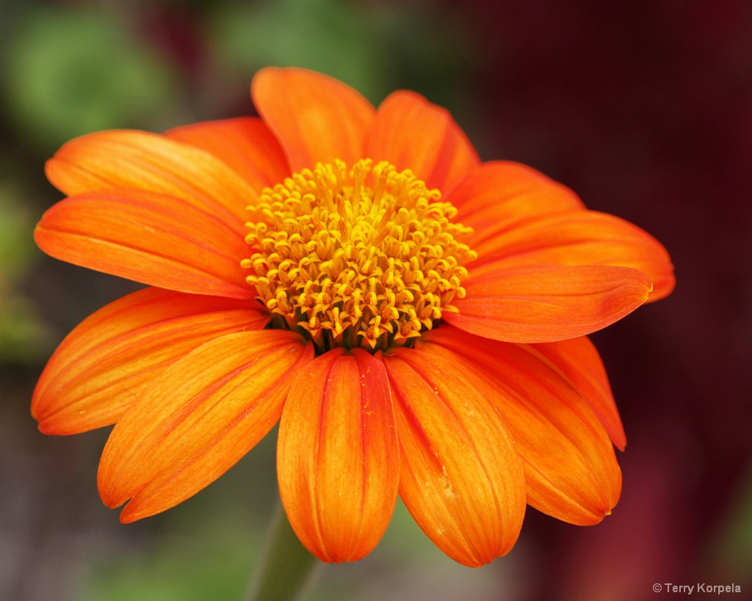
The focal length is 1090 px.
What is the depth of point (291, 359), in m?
0.116
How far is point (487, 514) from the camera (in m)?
0.106
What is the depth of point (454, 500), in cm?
10.7
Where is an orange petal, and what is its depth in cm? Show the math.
Location: (128, 353)
Endpoints: (31, 409), (246, 301)
Span in pixels = √((246 − 31)² + (409 − 301)²) = 241 px
Real span ≈ 2.6 cm
Depth = focal length × real span ÷ span in pixels = 1090 × 2.6 ÷ 241 = 11.8 cm
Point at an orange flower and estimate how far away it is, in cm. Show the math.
Location: (344, 321)
Endpoints: (37, 240), (605, 379)
Span in pixels = √((605 − 37)² + (379 − 240)²) = 585 px
Real span ≈ 6.5 cm
Depth = focal length × real span ÷ span in pixels = 1090 × 6.5 ÷ 585 = 12.1 cm
